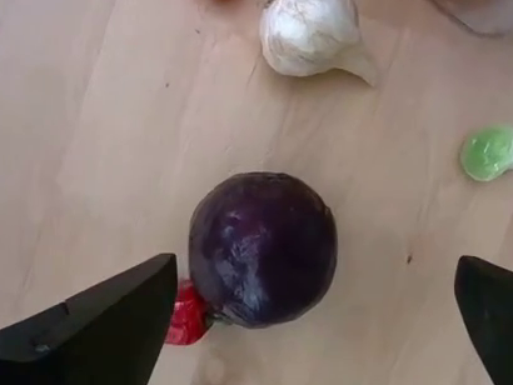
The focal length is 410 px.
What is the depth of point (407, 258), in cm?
22.0
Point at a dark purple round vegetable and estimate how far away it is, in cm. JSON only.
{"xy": [263, 249], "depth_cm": 15.6}
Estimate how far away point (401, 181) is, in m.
0.216
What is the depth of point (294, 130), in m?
0.208
